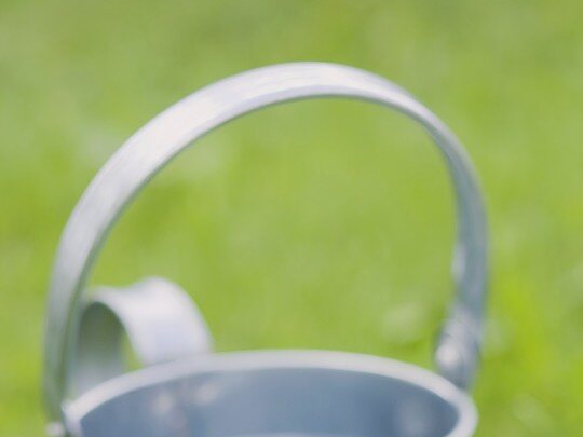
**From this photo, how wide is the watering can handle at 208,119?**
about 16.2 centimeters

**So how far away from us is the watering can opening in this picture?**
about 104.4 centimeters

